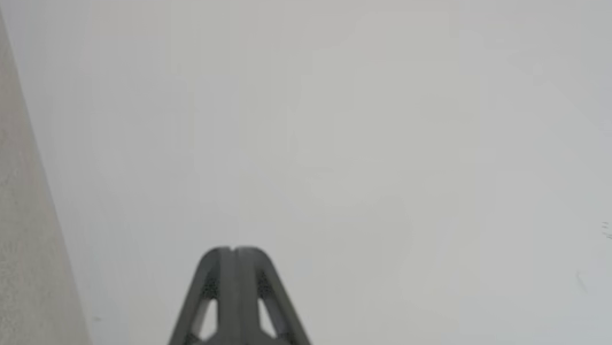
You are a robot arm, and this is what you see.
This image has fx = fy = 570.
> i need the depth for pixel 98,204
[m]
0.665 m
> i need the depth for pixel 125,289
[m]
0.755 m
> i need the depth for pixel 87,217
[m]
0.676 m
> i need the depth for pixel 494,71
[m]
0.566 m
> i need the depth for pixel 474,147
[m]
0.619 m
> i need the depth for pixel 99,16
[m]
0.528 m
